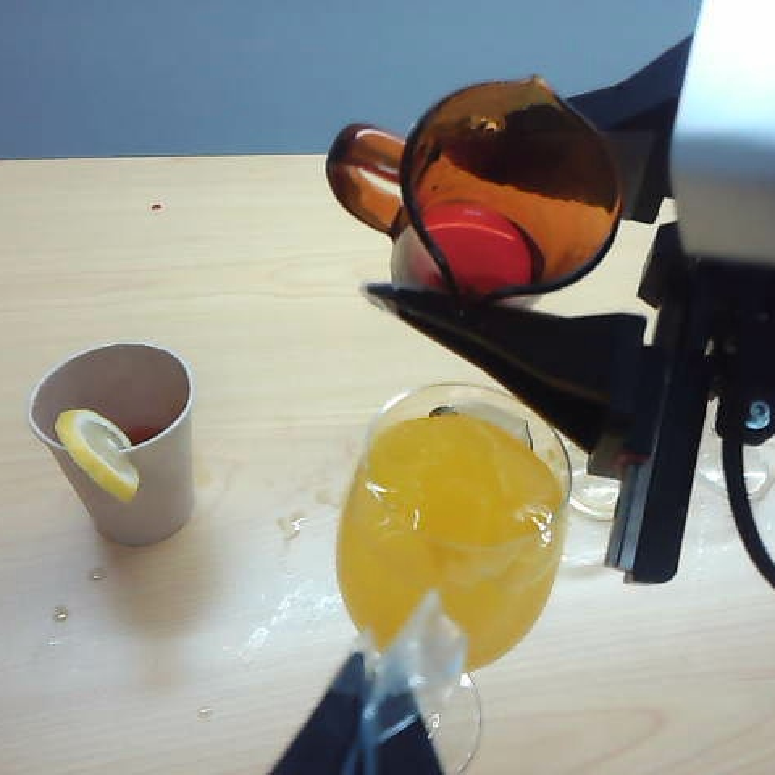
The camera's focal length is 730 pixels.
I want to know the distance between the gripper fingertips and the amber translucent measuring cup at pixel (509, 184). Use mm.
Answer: The amber translucent measuring cup at pixel (509, 184) is 153 mm away.
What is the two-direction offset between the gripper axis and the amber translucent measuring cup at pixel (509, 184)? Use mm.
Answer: The alignment correction needed for the amber translucent measuring cup at pixel (509, 184) in the tool frame is 27 mm right and 29 mm up.
